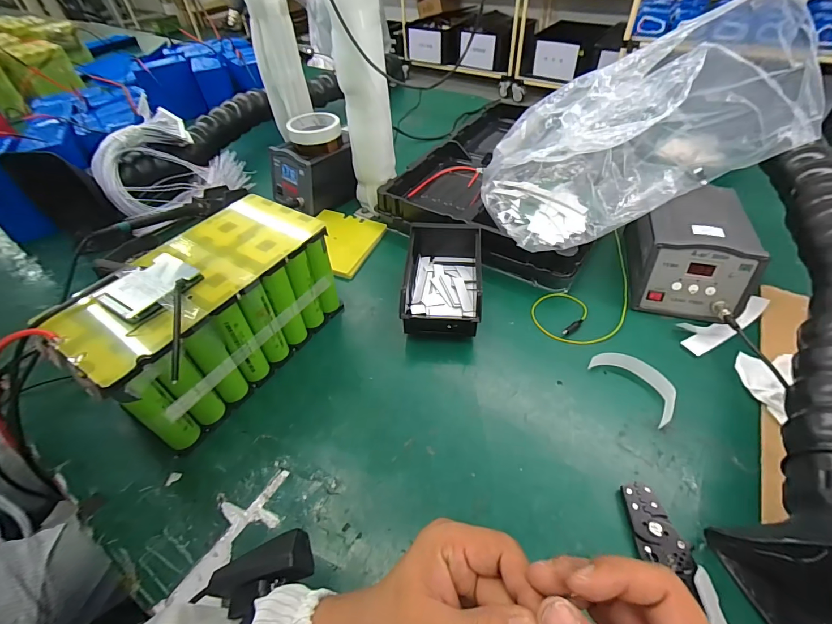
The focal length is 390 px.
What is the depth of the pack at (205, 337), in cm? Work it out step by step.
Opposite edges: (98, 395), (298, 212)
True span ≈ 33.7 cm
Span in the image = √((298 − 98)² + (395 − 212)²) = 271 px
Distance = focal length × true span / span in the image = 390 × 33.7 / 271 = 48.5 cm
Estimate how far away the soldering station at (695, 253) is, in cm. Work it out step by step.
Opposite edges: (625, 254), (768, 254)
True span ≈ 20.5 cm
Span in the image = 768 − 625 = 143 px
Distance = focal length × true span / span in the image = 390 × 20.5 / 143 = 55.9 cm
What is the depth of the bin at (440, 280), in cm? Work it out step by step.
Opposite edges: (440, 224), (440, 335)
True span ≈ 16.1 cm
Span in the image = 335 − 224 = 111 px
Distance = focal length × true span / span in the image = 390 × 16.1 / 111 = 56.6 cm
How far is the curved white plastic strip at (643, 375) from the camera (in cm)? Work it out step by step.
Opposite edges: (593, 356), (670, 421)
True span ≈ 12.0 cm
Span in the image = √((670 − 593)² + (421 − 356)²) = 101 px
Distance = focal length × true span / span in the image = 390 × 12.0 / 101 = 46.3 cm
